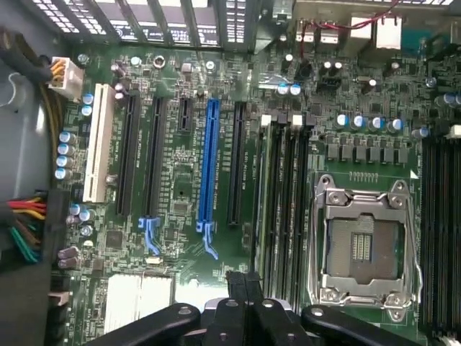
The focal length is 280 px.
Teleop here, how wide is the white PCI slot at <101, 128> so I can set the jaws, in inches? Around 0.5in
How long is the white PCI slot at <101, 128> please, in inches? Around 3.4in
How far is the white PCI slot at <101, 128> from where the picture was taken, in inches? Around 8.0in
